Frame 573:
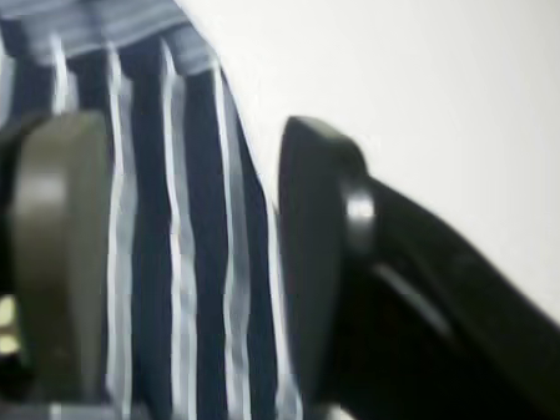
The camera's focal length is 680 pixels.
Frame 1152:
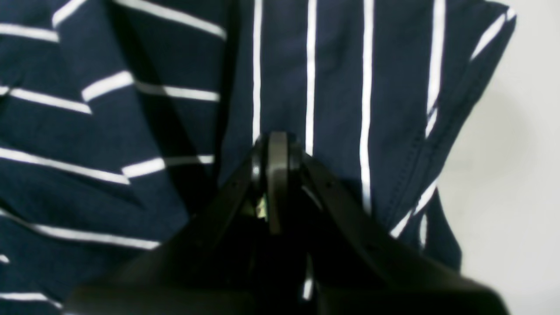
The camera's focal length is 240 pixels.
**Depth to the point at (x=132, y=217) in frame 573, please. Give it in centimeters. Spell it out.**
twenty-nine centimetres

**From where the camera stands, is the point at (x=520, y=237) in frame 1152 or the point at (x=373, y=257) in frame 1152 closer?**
the point at (x=373, y=257) in frame 1152

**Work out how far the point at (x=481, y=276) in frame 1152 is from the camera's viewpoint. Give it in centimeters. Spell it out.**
fifteen centimetres

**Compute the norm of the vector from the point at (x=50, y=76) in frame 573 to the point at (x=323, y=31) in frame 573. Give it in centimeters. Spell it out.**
nineteen centimetres

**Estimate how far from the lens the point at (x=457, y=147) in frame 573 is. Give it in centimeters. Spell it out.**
forty-seven centimetres

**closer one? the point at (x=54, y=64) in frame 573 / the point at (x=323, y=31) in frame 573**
the point at (x=54, y=64) in frame 573

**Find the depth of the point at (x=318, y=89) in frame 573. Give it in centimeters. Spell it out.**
forty centimetres

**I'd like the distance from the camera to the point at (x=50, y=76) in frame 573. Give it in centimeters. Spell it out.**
twenty-nine centimetres

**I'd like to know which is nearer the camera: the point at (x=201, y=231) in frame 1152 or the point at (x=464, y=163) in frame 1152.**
the point at (x=201, y=231) in frame 1152

